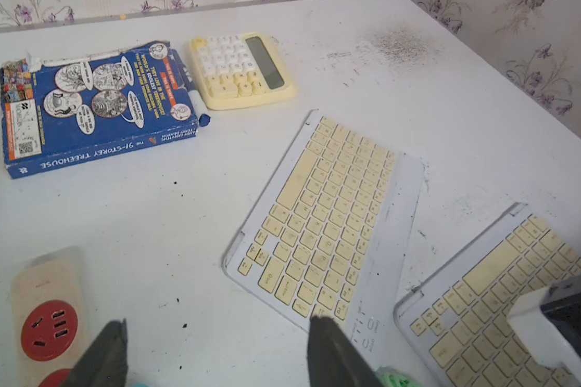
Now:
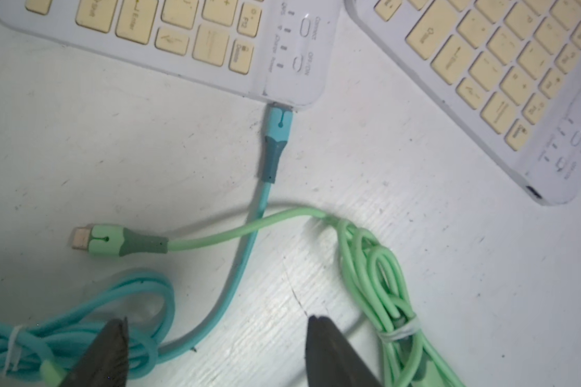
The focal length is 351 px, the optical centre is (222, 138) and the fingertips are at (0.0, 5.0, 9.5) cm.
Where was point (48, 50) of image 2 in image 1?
[241, 293]
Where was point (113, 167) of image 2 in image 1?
[259, 366]
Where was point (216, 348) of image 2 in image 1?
out of view
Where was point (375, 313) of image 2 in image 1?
out of view
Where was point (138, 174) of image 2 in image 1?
[271, 376]
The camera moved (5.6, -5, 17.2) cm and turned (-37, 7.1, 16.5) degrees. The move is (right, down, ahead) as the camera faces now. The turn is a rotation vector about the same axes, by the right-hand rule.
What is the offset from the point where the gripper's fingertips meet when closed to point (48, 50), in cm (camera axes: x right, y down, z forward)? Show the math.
In image 1: (241, 293)
Lens distortion: small
Corrected for the turn = (241, 293) rotated by (37, -7.1, -16.5) degrees = (205, 54)
Shift in x = 205 - 48 = 157 px
Pixels from centre = 205 - 222 = -17 px
Depth = (focal length * move right - pixels from centre * move ahead) / shift = (351 * 5.6 - (-17) * 17.2) / 157 = (1965.6 - (-292.4)) / 157 = 2258 / 157 = 14.4 cm
Right of the camera: about -7.1 cm
Down from the camera: about -3.4 cm
Offset = (right, down, depth) - fingertips = (-7.1, -3.4, 14.4) - (0.0, 5.0, 9.5) = (-7.1, -8.4, 4.9) cm
If I closed now, would that point be between the fingertips? no
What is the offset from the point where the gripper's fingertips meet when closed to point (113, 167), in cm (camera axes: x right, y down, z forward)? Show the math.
In image 1: (259, 366)
Lens distortion: small
Corrected for the turn = (259, 366) rotated by (37, -7.1, -16.5) degrees = (235, 105)
Shift in x = 235 - 113 = 122 px
Pixels from centre = 235 - 222 = 13 px
Depth = (focal length * move right - pixels from centre * move ahead) / shift = (351 * 5.6 - 13 * 17.2) / 122 = (1965.6 - 223.6) / 122 = 1742 / 122 = 14.3 cm
Right of the camera = (x - centre x) * depth / focal length = (113 - 222) * 14.3 / 351 = -4.4 cm
Down from the camera = (y - centre y) * depth / focal length = (167 - 138) * 14.3 / 351 = 1.2 cm
Offset = (right, down, depth) - fingertips = (-4.4, 1.2, 14.3) - (0.0, 5.0, 9.5) = (-4.4, -3.8, 4.8) cm
If I closed now, would that point be between the fingertips? no
